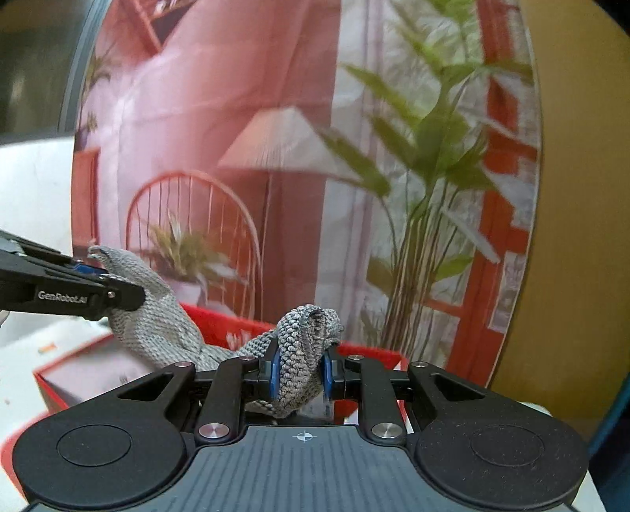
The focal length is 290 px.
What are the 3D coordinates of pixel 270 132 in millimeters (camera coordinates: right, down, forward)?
(-57, -267, 505)

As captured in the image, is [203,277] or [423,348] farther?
[203,277]

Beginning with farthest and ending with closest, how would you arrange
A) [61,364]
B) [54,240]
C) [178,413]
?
[54,240] > [61,364] > [178,413]

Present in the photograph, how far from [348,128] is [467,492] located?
52.4 cm

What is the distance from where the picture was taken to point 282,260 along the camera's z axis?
22.31 inches

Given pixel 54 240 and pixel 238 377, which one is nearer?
pixel 238 377

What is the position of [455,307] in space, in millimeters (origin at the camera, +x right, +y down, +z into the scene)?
(278, 59, 478)

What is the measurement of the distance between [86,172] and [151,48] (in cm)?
41.5

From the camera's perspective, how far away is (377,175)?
18.65 inches

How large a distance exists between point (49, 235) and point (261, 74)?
3.271 ft

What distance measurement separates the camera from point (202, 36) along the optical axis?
48.9cm

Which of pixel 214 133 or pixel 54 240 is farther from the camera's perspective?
pixel 54 240

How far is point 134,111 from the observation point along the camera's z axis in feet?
1.927

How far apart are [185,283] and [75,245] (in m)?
0.514

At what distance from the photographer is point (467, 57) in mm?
357

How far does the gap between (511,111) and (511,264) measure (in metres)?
0.278

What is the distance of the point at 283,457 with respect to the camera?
5.0cm

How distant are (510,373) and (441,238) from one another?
30.9 centimetres

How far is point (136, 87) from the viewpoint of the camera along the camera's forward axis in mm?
570

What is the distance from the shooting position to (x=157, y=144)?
586 millimetres

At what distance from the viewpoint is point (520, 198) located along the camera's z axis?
39.7cm

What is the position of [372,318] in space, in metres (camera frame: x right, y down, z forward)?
(0.133, 0.080, 0.540)

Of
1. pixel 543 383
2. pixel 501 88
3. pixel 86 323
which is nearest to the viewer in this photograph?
pixel 501 88
